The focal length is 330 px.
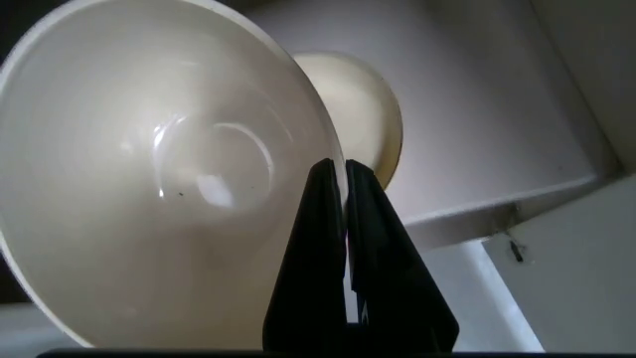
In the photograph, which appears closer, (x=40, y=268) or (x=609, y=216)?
(x=40, y=268)

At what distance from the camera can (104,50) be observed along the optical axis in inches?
5.13

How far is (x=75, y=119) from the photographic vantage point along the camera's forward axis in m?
0.141

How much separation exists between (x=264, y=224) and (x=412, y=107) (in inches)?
5.98

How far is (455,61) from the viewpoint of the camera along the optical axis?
10.03 inches

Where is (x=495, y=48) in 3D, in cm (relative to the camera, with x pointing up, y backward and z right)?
(10.0, -25.0, 13.6)

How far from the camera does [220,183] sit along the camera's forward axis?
175mm

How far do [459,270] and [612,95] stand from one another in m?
0.442

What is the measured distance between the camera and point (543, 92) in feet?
0.756

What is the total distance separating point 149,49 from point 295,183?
0.086 meters

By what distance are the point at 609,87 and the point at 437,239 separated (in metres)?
0.319

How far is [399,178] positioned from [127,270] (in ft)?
0.585

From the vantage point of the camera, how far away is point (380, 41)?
0.278 m

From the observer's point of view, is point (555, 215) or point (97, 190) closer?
point (97, 190)

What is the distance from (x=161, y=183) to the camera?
174 mm

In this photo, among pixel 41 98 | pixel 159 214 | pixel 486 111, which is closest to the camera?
pixel 41 98

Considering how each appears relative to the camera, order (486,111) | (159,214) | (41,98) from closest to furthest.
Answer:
(41,98)
(159,214)
(486,111)

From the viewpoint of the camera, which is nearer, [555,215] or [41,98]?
[41,98]

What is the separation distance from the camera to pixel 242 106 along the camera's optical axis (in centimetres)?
15.9

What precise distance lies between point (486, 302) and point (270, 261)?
0.519m

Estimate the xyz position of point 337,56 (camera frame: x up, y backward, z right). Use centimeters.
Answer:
(10.3, -27.6, 1.7)

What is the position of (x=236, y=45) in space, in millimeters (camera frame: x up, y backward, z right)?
(53, -129, -32)

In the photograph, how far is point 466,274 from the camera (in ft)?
1.859
